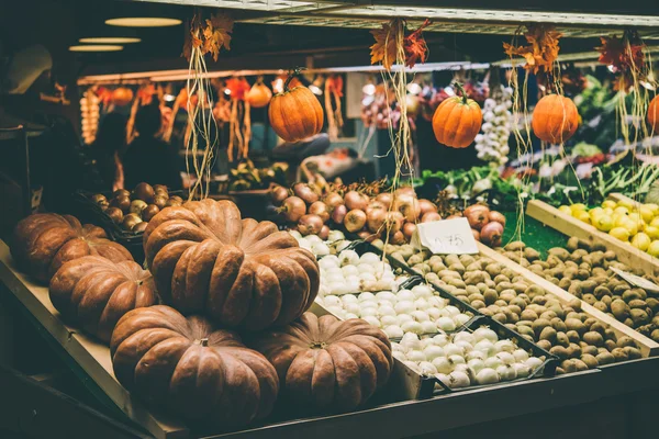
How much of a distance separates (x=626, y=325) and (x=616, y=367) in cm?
55

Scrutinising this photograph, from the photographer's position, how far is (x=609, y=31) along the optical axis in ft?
14.6

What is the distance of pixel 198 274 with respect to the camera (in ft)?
9.47

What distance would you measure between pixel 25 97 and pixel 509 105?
14.8ft

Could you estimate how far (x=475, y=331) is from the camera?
3.79m

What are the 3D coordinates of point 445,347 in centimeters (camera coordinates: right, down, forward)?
(54, 60, 353)

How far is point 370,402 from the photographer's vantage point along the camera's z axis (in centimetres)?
324

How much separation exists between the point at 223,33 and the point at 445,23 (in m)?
1.19

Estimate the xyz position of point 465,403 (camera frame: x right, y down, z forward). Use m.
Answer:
(0.59, 0.80, 3.27)

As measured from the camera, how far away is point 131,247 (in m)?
3.94

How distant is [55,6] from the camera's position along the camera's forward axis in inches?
329

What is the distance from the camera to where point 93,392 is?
3.00 m

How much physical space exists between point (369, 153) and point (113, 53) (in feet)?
20.3

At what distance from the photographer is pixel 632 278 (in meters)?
4.76

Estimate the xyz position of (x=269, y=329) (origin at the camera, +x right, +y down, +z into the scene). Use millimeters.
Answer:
(-247, 455, 3105)

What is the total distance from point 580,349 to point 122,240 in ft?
7.98

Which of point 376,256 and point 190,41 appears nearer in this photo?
point 190,41

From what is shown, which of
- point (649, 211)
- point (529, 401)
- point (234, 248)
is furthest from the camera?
point (649, 211)

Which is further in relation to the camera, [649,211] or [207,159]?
[649,211]

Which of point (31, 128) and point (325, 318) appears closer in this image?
point (325, 318)

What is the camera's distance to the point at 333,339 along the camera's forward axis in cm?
318

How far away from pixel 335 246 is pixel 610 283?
1.71 meters

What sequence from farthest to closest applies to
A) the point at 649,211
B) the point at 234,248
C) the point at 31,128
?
the point at 649,211, the point at 31,128, the point at 234,248
